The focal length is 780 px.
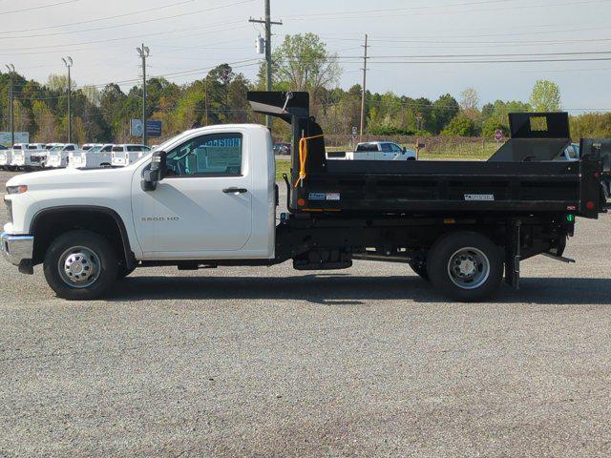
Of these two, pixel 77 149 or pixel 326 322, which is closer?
pixel 326 322

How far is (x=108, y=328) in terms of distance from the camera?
26.2ft

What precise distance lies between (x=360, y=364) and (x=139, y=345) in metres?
2.12

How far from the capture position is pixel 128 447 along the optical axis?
16.0 ft

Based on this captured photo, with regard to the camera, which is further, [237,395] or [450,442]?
[237,395]

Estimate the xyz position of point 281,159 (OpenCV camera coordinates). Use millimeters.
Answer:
(-1720, -4889, 54781)

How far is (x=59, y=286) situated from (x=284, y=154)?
37089 millimetres

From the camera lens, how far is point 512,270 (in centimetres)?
959

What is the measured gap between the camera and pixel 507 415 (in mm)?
5473

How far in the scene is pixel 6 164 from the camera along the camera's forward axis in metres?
56.0

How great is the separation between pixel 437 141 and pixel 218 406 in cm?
6962

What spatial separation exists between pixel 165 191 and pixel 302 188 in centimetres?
162

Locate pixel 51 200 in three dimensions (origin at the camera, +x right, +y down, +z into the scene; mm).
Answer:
(-2988, -331, 9109)

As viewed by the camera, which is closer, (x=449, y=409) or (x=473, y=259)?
(x=449, y=409)

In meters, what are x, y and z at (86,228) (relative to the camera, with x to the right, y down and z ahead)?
(-2.68, -0.01, 9.47)

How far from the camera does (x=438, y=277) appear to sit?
951 cm

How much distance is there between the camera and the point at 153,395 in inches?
231

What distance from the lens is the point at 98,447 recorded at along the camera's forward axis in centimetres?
488

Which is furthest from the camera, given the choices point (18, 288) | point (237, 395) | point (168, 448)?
point (18, 288)

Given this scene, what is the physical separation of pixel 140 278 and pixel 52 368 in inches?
190

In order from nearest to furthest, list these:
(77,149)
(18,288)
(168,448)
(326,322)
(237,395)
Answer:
(168,448)
(237,395)
(326,322)
(18,288)
(77,149)

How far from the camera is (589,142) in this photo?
1288 cm

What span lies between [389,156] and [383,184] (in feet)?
134
